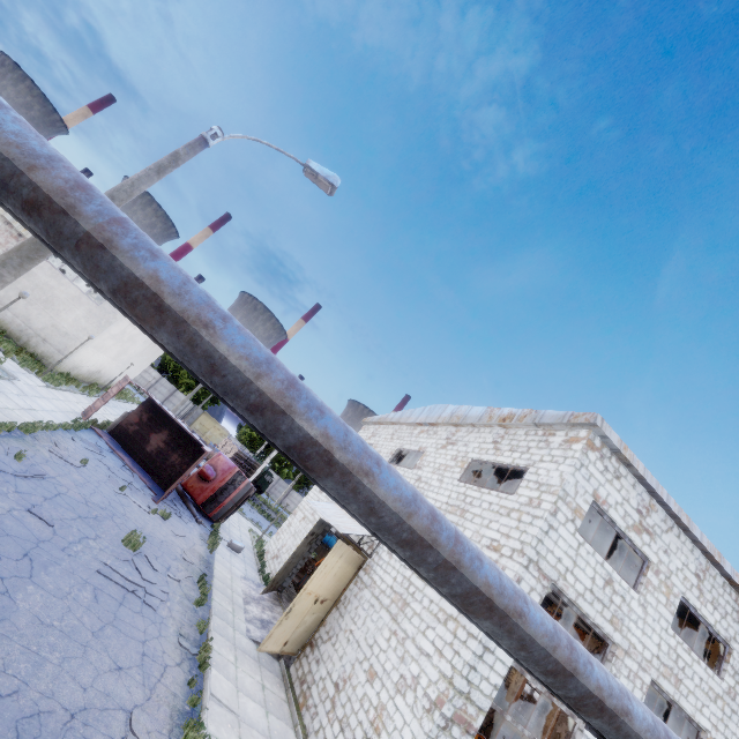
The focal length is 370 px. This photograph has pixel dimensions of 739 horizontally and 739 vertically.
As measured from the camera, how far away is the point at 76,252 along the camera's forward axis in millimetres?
2816

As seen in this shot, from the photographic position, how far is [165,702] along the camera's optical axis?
721cm

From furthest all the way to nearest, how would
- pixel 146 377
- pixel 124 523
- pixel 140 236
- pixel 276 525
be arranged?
pixel 146 377 → pixel 276 525 → pixel 124 523 → pixel 140 236

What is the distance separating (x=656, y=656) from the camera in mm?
10336

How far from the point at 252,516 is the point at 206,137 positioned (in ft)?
110

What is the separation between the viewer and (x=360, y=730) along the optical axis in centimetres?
898

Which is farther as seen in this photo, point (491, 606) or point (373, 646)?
point (373, 646)

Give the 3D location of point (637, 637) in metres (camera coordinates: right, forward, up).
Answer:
(7.40, 10.18, -7.40)

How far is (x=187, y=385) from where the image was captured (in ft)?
190

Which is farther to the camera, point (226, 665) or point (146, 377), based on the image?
point (146, 377)

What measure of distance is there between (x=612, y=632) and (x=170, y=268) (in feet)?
43.3

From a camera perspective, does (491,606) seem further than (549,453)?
No

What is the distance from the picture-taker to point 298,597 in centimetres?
1167

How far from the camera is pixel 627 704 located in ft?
13.4

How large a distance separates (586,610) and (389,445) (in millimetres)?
12414

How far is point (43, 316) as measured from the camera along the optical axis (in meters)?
23.6

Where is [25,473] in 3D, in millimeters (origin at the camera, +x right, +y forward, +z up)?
(-10045, 10805, -3056)

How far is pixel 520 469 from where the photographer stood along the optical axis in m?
11.7

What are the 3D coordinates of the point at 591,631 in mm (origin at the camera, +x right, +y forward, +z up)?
(6396, 10633, -7526)

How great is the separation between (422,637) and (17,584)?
29.5ft

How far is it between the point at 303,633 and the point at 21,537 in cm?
885

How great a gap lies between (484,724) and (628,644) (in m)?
26.2

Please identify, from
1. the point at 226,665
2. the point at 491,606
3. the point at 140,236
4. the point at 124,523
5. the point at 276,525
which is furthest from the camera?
the point at 276,525
